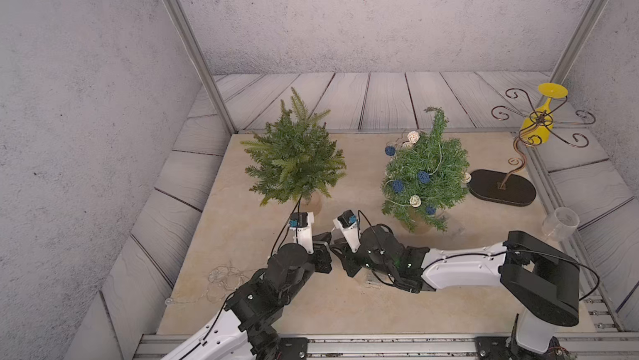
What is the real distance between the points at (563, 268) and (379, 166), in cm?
44.9
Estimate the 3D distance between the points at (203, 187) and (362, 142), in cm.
57.9
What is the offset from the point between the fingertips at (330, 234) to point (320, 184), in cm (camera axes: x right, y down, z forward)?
-3.1, -12.4, 2.5
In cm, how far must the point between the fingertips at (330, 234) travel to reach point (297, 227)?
13.9
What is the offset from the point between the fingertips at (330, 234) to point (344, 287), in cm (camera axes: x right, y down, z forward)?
2.9, 16.1, 6.3
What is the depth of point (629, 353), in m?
0.759
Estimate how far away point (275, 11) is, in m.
0.925
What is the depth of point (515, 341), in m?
0.636
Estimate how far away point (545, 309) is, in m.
0.459
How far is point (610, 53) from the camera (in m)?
0.868
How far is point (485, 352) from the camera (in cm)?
74.3
